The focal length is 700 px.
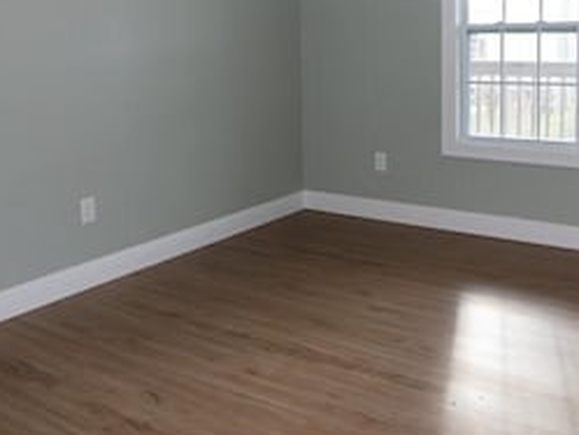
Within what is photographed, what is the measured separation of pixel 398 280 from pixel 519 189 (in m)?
1.10

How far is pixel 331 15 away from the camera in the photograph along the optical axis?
4798mm

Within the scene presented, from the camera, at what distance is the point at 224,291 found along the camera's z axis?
12.2 feet

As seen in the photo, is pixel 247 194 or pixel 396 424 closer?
pixel 396 424

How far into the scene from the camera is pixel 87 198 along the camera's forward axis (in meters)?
3.69

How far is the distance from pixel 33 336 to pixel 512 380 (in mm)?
2021

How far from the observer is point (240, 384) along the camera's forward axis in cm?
279

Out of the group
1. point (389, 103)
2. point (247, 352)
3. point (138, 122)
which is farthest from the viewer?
point (389, 103)

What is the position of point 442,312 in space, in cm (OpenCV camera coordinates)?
(72, 43, 335)

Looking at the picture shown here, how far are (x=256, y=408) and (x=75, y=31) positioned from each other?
2037 mm

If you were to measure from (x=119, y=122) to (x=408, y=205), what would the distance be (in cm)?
204

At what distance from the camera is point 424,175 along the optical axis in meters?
4.68

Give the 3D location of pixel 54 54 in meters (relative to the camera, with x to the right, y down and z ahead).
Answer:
(-1.14, -0.80, 3.39)

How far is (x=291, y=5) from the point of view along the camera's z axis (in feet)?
15.9

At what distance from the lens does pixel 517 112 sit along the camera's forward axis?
429cm

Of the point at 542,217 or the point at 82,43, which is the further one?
the point at 542,217

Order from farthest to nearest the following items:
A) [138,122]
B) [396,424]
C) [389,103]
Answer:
[389,103], [138,122], [396,424]

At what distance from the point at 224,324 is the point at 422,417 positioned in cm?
112

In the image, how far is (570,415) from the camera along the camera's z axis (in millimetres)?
2476

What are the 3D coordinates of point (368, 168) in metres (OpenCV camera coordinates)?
(0.56, -0.36, 4.91)

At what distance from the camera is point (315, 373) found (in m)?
2.85

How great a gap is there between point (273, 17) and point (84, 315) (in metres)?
2.35

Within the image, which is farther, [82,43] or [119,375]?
[82,43]
